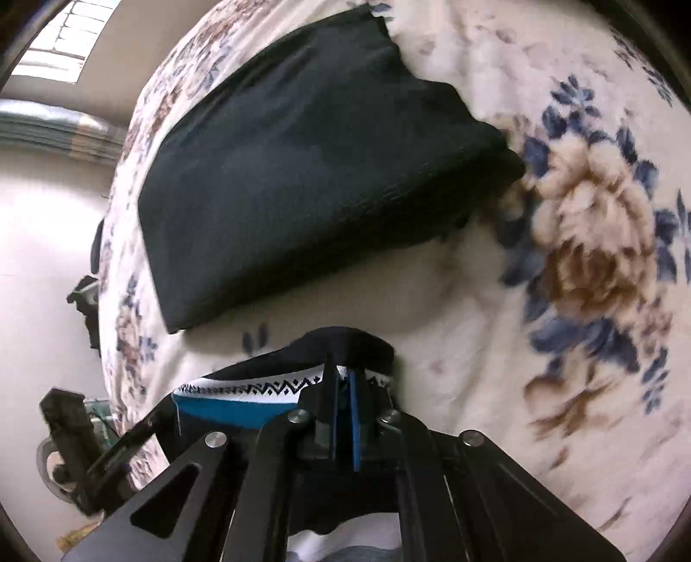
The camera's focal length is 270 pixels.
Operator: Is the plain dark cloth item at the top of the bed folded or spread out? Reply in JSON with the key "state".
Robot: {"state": "folded"}
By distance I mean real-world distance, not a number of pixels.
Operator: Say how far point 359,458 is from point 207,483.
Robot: Best guess: 4.1 cm.
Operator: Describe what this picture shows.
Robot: A black gripper is over a patterned piece of clothing on a flower-print sheet, with a plain dark piece of fabric lying beyond it.
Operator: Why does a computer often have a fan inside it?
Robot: The fan moves air through the computer to carry heat away from its parts.
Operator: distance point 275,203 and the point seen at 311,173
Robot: ~2.7 cm
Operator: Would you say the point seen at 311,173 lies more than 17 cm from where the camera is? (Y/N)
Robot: N.
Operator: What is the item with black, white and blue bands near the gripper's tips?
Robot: It looks like a piece of clothing or cloth with a zigzag pattern on its white band.
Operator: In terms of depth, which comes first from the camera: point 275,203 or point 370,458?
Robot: point 370,458
